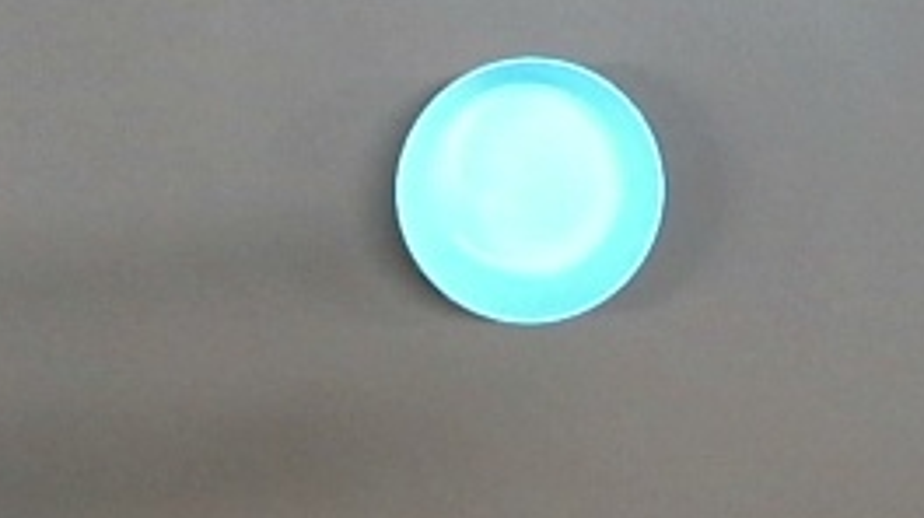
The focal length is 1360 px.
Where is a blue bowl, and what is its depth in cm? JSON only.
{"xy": [530, 183], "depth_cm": 63.2}
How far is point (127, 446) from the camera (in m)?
0.673
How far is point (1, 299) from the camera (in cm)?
66.0
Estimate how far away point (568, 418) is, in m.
0.667
